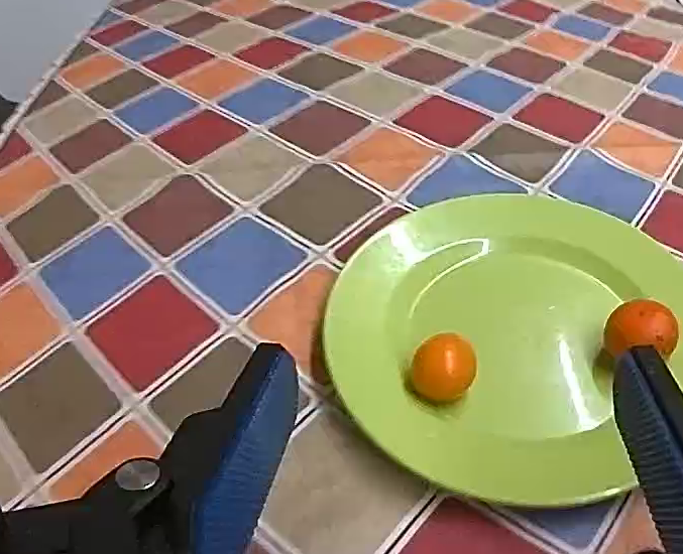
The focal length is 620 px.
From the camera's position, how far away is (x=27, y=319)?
37.5 centimetres

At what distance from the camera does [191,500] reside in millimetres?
87

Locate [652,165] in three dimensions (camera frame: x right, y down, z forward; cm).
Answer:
(25.1, -8.7, 45.2)

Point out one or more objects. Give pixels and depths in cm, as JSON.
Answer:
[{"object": "green plate", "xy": [524, 259], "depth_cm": 37.7}]

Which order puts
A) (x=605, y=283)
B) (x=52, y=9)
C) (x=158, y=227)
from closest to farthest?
1. (x=605, y=283)
2. (x=158, y=227)
3. (x=52, y=9)

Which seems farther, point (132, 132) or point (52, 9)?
point (52, 9)

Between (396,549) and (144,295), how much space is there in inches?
8.71

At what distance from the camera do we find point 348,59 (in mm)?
612

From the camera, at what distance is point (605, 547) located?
24.6cm

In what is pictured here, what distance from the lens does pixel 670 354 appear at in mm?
294

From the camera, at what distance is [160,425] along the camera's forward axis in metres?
0.32

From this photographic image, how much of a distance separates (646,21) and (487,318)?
1.884ft

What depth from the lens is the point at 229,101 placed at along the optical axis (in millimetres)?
561

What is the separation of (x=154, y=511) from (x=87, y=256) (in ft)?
1.20

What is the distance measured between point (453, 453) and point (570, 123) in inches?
13.70

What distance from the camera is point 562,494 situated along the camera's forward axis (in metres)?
0.25

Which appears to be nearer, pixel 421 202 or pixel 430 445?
pixel 430 445

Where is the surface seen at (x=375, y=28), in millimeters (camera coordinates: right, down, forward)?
(34, -282, 669)
